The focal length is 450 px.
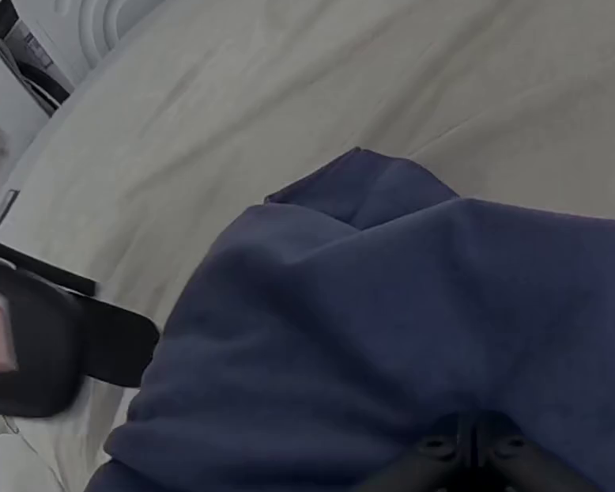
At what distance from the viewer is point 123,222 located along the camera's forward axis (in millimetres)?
339

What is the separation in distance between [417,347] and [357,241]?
36 mm

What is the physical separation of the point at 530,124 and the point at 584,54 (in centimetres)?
5.9

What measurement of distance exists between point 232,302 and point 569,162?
0.14 metres

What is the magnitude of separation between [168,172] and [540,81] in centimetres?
26.9

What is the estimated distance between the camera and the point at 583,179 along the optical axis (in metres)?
0.15

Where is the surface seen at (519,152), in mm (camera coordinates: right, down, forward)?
(87, -40, 170)

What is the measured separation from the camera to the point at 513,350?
0.10 metres

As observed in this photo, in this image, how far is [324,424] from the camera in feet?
0.39

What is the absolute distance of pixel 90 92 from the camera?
79.7 cm

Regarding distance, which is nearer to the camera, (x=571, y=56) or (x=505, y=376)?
(x=505, y=376)

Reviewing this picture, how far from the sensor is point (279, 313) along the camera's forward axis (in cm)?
13.7

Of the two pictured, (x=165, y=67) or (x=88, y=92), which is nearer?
(x=165, y=67)

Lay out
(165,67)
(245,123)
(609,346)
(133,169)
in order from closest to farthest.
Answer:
(609,346)
(245,123)
(133,169)
(165,67)

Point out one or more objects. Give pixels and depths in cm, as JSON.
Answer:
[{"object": "blue shirt", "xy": [533, 349], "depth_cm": 10.3}]

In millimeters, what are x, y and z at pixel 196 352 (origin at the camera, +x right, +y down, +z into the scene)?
(-37, 33, 141)

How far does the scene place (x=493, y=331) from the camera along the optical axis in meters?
0.11

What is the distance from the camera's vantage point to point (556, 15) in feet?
0.69
